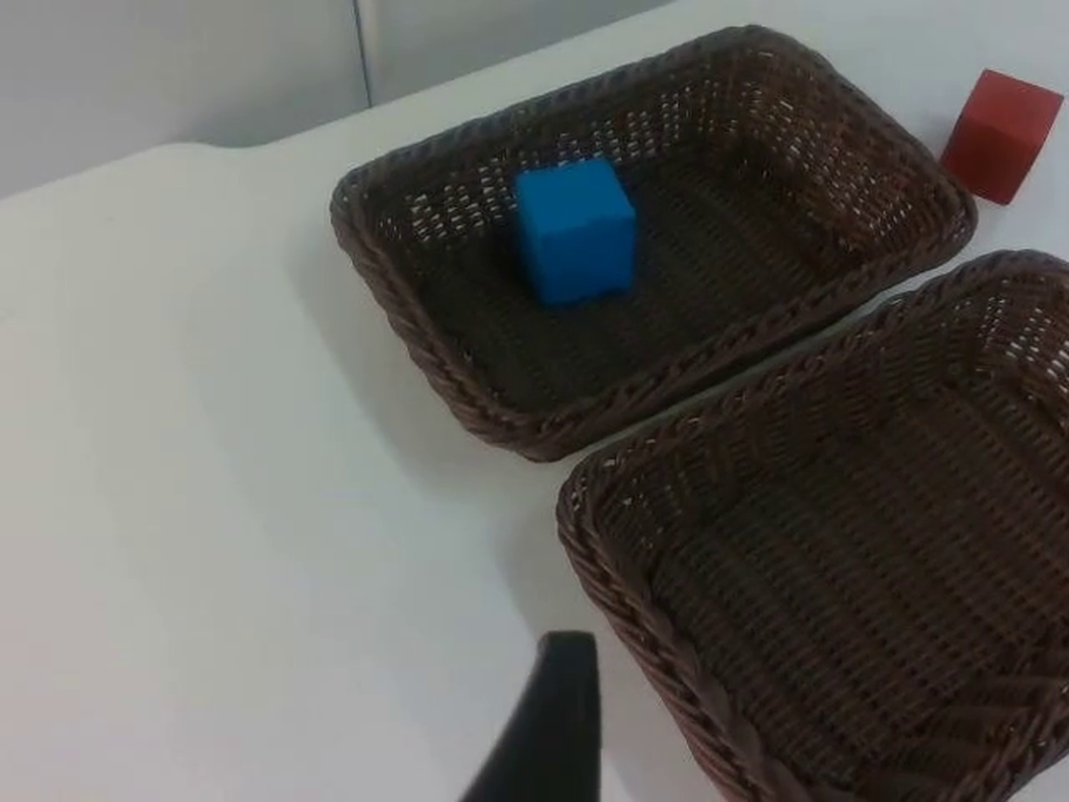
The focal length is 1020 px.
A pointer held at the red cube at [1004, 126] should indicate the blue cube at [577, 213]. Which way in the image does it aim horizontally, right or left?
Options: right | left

left

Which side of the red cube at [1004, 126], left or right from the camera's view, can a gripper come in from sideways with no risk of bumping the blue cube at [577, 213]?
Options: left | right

right

